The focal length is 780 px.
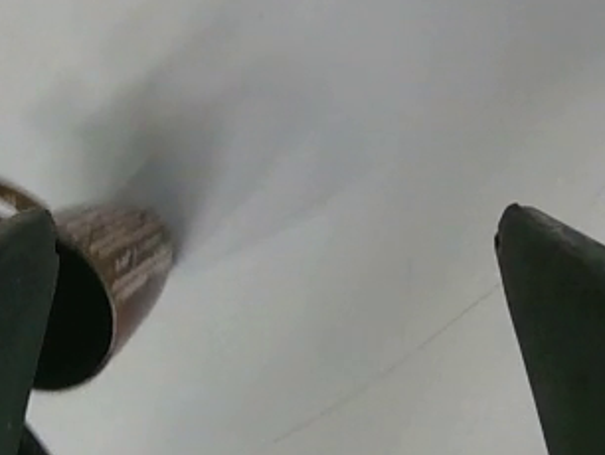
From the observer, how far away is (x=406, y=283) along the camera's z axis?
0.344 m

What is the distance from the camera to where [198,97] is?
34.4 centimetres

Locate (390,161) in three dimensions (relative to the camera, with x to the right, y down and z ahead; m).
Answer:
(0.037, -0.029, 0.331)

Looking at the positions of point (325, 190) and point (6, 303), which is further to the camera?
point (325, 190)

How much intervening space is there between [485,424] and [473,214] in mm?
94

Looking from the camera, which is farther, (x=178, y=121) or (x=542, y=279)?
(x=178, y=121)

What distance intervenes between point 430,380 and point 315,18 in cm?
16.6

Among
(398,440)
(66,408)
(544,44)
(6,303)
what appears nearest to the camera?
(6,303)

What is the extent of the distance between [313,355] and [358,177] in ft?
0.283

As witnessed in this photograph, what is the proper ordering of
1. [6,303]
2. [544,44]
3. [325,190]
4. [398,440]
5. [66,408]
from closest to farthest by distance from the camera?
[6,303] < [544,44] < [325,190] < [398,440] < [66,408]

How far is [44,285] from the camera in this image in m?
0.145

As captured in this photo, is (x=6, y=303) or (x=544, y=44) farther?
(x=544, y=44)

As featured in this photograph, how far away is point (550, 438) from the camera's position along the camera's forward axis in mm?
130

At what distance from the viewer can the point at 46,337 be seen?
1.069 ft

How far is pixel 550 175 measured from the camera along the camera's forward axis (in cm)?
31.7

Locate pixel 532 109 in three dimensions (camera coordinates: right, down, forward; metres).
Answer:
(0.093, -0.048, 0.312)

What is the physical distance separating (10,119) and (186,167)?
94 millimetres

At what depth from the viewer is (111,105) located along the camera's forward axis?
0.356m

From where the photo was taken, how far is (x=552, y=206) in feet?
1.050

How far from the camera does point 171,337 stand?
0.379 m

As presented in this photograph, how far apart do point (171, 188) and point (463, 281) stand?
0.452 feet

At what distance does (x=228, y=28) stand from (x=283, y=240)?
0.098 metres

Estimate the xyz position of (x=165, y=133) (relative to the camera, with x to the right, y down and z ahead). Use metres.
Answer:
(-0.063, -0.044, 0.353)
